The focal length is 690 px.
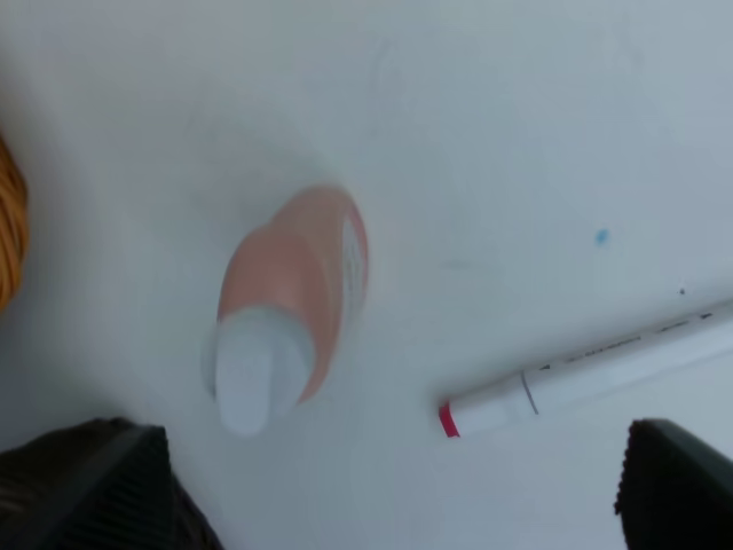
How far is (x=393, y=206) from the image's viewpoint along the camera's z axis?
0.266 meters

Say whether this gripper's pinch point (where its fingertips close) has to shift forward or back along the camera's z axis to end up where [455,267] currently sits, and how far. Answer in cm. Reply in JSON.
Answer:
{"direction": "forward", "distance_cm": 14.4}

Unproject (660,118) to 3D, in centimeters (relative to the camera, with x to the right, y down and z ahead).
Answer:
(10.0, -5.6, 24.5)

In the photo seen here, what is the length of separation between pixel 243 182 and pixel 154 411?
10.8 cm

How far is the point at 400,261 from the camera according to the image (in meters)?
0.270

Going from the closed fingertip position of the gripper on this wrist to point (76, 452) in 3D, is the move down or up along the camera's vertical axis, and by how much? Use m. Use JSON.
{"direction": "down", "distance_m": 0.035}

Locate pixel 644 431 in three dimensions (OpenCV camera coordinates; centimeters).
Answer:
(4.3, 2.4, 11.2)

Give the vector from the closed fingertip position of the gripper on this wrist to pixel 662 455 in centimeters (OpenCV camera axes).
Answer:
(3.9, -0.4, -2.0)

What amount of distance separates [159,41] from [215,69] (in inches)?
0.90

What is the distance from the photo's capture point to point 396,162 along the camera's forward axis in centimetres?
26.1

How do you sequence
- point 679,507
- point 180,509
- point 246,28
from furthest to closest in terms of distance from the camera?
point 180,509
point 246,28
point 679,507

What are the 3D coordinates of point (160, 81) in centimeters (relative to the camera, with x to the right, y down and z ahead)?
(-8.0, -7.4, 26.4)

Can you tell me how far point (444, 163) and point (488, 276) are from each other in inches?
1.83

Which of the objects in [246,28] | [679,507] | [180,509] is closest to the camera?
[679,507]

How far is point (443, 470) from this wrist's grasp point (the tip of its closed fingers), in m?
0.177

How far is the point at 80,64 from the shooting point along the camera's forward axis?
266mm

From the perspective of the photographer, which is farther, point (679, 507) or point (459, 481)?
point (459, 481)

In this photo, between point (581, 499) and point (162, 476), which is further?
point (581, 499)

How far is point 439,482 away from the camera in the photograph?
29.3cm

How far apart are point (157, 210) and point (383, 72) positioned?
0.342 ft

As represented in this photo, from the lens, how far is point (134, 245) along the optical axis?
283mm

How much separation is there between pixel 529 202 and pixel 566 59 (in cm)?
5.1

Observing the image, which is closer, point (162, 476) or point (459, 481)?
point (162, 476)

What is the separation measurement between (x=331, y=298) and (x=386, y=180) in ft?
0.262

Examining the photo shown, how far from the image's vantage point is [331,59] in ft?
0.834

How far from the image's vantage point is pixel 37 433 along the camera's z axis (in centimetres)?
31.1

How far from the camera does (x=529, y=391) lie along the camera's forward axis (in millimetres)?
276
